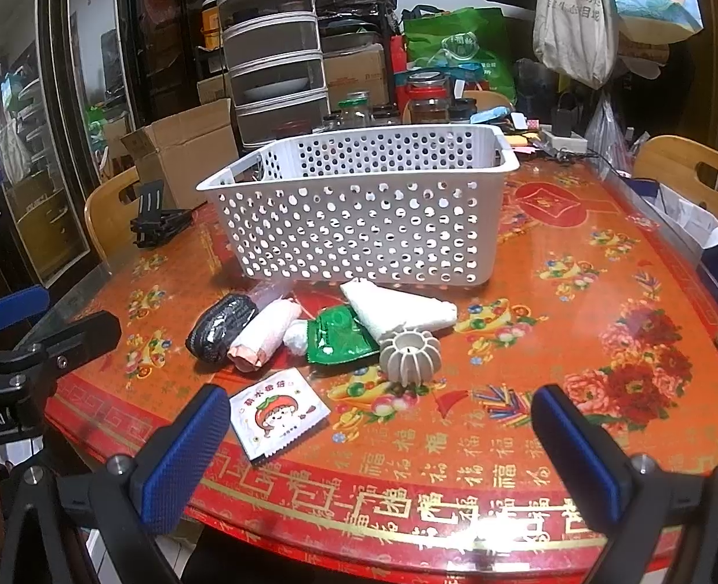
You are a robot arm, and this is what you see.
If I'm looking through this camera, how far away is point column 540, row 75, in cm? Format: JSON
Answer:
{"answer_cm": 99.0}
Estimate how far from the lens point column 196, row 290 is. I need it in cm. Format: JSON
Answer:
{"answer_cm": 40.9}
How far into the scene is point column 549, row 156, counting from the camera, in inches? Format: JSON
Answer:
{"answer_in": 25.3}
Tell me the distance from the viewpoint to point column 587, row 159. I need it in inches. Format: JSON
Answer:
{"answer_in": 25.2}
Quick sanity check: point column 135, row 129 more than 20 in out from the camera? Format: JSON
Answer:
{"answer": true}
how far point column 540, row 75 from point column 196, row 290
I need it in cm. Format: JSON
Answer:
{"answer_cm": 129.1}
